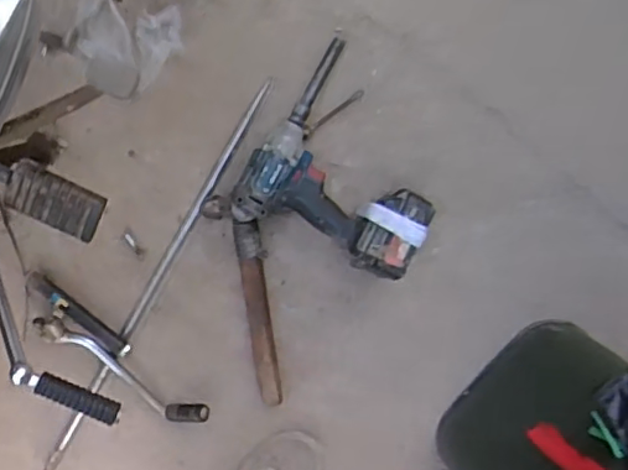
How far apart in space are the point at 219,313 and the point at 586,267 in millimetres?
553

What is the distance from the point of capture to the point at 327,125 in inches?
39.23

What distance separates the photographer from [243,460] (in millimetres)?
1051

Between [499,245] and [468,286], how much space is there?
76mm

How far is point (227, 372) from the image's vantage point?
1.043 meters

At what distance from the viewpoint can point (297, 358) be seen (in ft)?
3.431

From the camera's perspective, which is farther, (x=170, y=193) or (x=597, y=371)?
(x=170, y=193)

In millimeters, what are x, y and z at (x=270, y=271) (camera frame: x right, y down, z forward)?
(-63, 53, 1027)

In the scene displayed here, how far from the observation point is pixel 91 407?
1.783 ft

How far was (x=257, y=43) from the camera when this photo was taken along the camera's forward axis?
97.6 centimetres

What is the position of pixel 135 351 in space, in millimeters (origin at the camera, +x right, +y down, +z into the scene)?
(-264, 174, 1038)

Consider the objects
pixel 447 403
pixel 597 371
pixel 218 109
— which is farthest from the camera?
pixel 447 403

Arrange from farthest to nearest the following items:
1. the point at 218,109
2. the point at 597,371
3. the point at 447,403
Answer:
the point at 447,403 > the point at 218,109 > the point at 597,371

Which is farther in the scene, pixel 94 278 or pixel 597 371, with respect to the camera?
pixel 94 278

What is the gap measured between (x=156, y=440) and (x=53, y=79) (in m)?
0.552

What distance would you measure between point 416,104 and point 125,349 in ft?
1.786

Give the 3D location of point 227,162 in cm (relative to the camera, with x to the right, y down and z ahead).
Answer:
(-12.4, -10.4, 100.7)

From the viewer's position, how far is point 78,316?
101.6cm

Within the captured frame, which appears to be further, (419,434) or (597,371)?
(419,434)

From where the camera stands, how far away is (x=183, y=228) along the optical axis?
101.3 centimetres

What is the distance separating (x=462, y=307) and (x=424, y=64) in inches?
14.26

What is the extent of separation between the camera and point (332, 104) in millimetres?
986

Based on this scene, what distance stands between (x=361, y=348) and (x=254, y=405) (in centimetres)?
18.0
